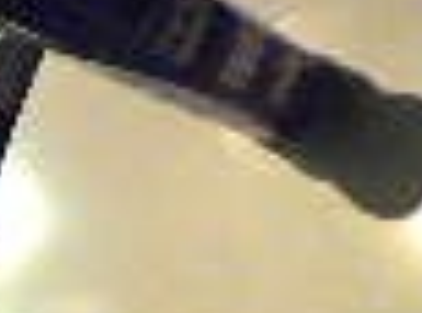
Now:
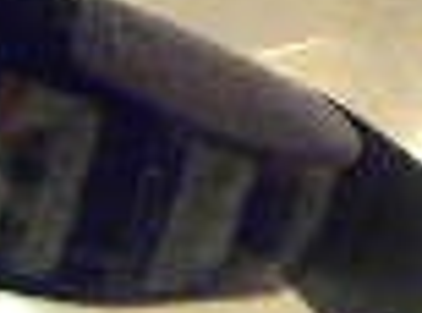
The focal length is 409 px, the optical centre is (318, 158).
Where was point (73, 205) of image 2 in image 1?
[206, 38]
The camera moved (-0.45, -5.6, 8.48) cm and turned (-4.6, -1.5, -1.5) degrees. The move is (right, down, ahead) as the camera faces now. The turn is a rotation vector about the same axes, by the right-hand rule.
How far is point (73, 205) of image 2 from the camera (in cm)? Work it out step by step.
In image 1: (206, 38)
Lens distortion: too large to triangulate
Depth: about 4.2 cm
